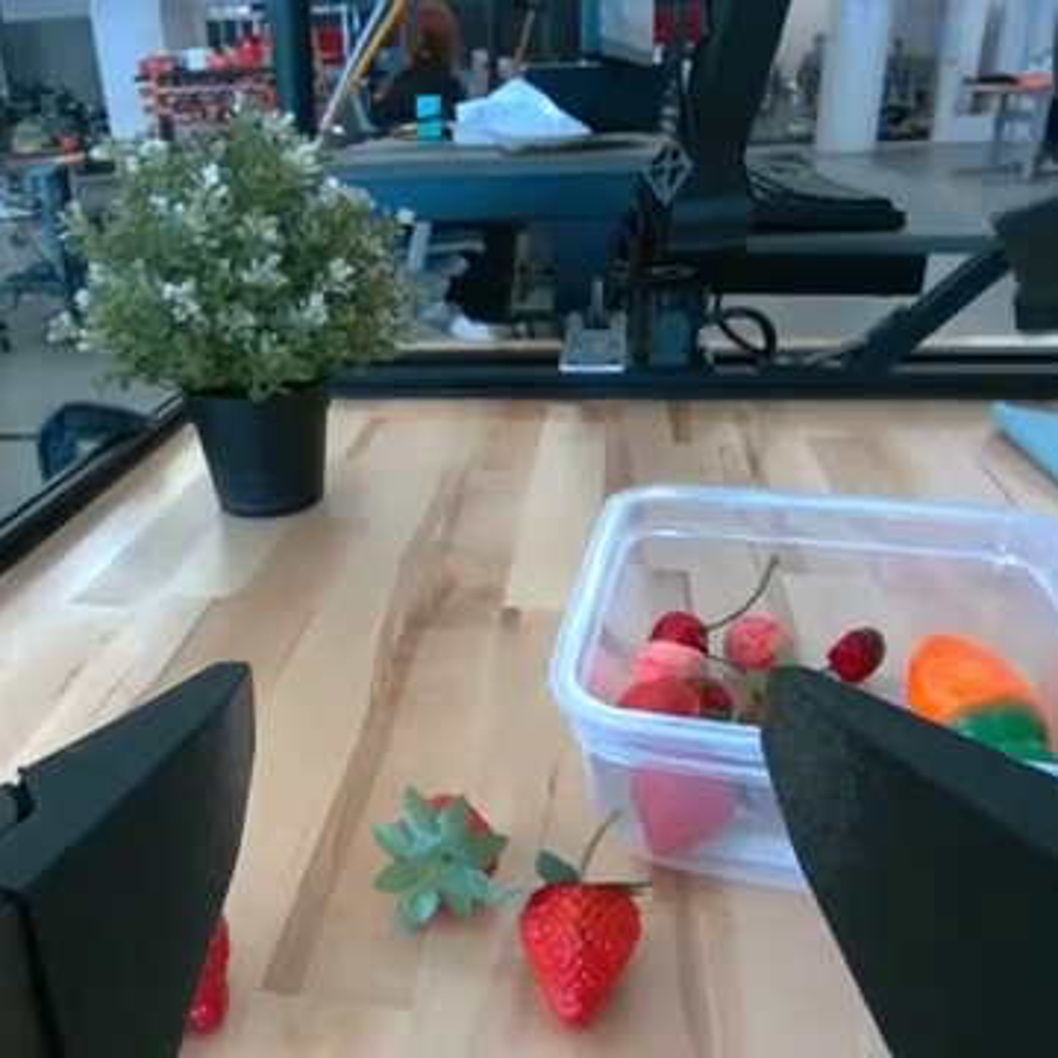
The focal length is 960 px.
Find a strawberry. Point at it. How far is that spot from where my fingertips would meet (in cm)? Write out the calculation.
Where the fingertips would meet: at (513, 706), depth: about 11.0 cm
Strawberry: at (577, 924), depth: about 25.5 cm
Forward = object depth - fingertip depth = 25.5 - 11.0 = 14.5 cm
Right of the fingertips: about 3.1 cm
Down from the fingertips: about 8.4 cm
Straight-line distance = sqrt(forward^2 + right^2 + down^2) = sqrt(14.5^2 + 3.1^2 + 8.4^2) = 17.0 cm
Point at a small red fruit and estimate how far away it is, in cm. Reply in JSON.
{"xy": [859, 650], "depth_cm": 36.4}
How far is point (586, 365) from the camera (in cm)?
70.3
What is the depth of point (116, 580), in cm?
48.9
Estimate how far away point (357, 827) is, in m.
0.328
